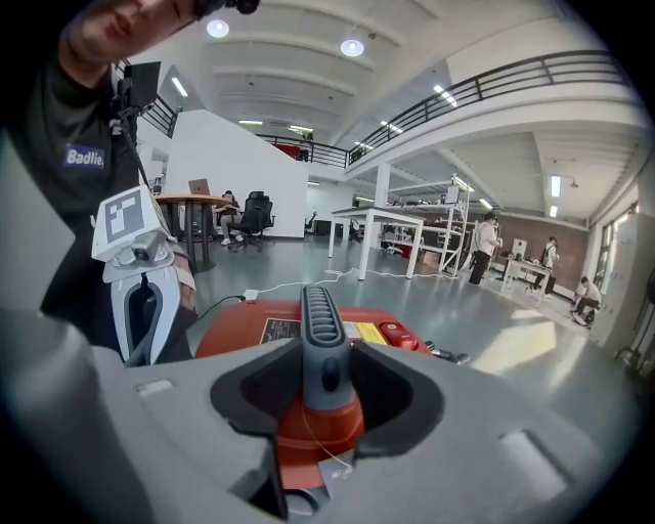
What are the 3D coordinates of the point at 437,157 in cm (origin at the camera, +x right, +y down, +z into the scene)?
(262.2, -258.2, 287.3)

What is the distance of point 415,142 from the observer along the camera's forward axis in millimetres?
2487

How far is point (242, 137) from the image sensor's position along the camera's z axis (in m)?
2.976

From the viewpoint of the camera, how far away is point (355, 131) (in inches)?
238.13

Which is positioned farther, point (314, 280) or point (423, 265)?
point (423, 265)

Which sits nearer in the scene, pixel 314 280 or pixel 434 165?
pixel 314 280

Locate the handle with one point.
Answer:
(320, 328)

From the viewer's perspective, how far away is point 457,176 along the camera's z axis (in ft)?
10.223

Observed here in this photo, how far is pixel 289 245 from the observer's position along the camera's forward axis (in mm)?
3467

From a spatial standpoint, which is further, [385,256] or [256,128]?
[256,128]

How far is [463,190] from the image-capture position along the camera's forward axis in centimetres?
218.3

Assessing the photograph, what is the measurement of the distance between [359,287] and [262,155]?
4129mm

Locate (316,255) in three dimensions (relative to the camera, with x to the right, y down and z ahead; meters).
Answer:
(-0.218, -0.133, 2.621)

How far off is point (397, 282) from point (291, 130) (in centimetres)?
908.0

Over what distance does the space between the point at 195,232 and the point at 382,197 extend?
4.789m

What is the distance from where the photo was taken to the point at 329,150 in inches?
207.61

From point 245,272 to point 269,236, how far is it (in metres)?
2.864

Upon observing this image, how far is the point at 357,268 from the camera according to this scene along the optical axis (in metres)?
2.060
